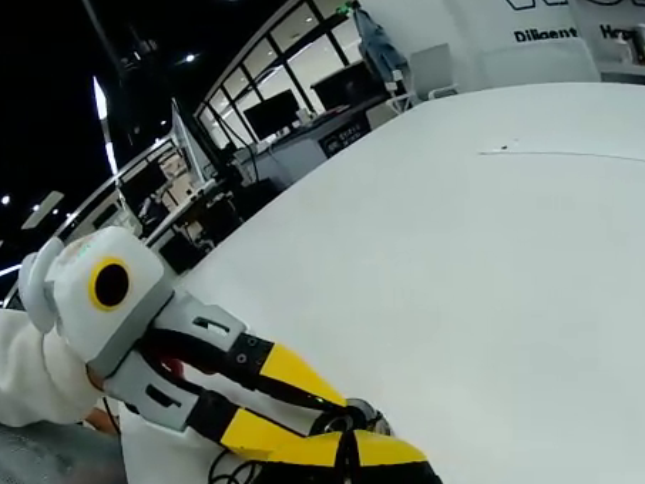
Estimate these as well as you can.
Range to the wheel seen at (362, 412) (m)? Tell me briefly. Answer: Estimated at 0.125 metres.
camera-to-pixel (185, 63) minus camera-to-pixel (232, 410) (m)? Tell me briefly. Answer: Pixel (185, 63) sits 3.449 metres further back.
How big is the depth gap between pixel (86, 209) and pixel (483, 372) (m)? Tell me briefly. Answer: Pixel (86, 209) is farther by 4.482 metres.
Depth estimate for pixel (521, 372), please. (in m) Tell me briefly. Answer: That's 0.116 metres.
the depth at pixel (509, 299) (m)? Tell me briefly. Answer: I'd say 0.158 metres.
